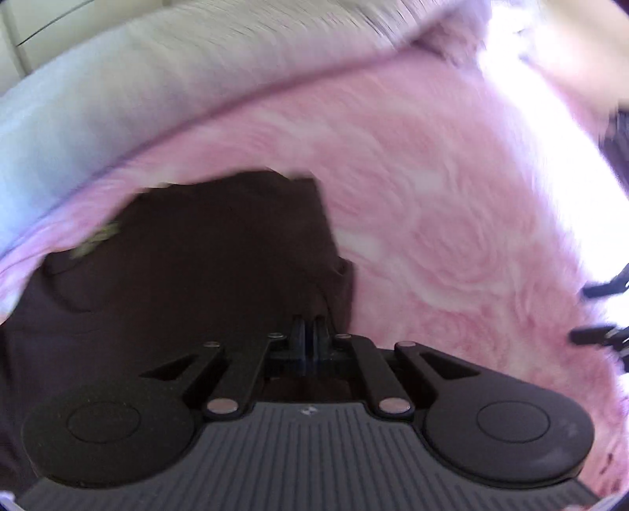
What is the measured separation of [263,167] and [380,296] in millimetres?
174

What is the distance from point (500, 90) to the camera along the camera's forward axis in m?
0.419

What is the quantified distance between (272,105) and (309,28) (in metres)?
0.170

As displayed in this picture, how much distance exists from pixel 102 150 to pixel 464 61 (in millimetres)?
695

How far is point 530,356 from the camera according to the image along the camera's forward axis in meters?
0.196

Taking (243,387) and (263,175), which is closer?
(243,387)

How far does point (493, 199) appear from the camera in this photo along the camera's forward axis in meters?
0.279

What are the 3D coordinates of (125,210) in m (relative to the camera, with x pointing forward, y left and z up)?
(0.269, 0.200, 0.051)

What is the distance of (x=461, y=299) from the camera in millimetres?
227

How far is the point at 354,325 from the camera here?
220mm

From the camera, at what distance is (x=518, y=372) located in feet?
0.628

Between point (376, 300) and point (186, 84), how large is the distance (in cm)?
35.8

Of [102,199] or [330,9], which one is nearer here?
[102,199]

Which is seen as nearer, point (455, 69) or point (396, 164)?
point (396, 164)

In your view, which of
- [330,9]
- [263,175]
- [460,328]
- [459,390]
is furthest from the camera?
[330,9]

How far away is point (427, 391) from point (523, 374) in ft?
0.664

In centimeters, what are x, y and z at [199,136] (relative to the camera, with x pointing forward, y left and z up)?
(32.0, 13.8, 14.7)

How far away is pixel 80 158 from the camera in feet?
0.946

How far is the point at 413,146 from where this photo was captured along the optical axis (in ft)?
1.038

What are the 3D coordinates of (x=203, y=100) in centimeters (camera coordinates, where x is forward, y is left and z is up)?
(35.1, 15.3, 22.1)

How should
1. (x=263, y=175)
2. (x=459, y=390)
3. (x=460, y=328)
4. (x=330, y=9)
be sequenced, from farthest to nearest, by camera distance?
(x=330, y=9)
(x=263, y=175)
(x=460, y=328)
(x=459, y=390)

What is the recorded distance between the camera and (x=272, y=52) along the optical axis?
1.175 feet

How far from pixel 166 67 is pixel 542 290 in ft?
1.690
